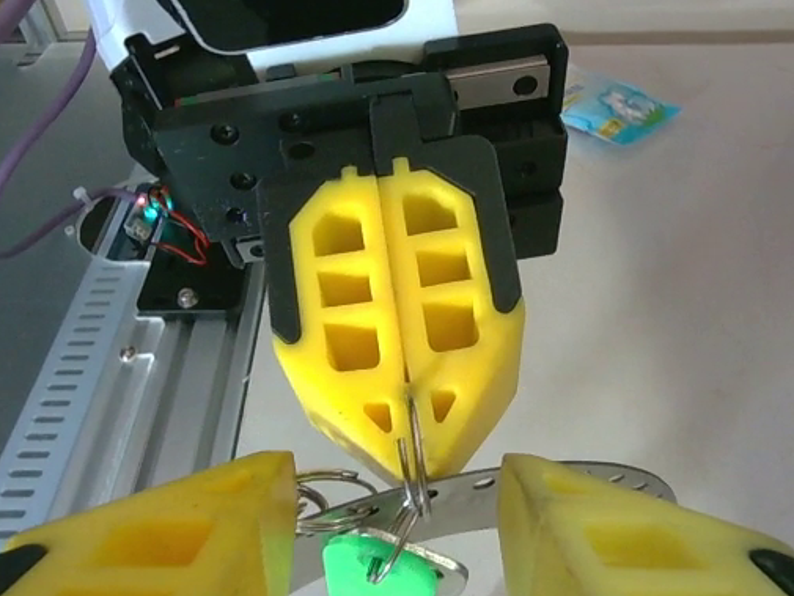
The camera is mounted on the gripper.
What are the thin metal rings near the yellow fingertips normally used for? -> Holding keys together
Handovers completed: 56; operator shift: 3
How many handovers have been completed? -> 56 handovers have been completed.
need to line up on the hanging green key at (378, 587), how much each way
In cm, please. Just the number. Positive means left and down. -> [+0.4, +2.9]
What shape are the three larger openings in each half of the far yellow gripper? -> Roughly rectangular
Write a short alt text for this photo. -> A yellow robot gripper pinches a metal ring with a green-topped item hanging below it, while another pair of yellow fingers waits nearby.
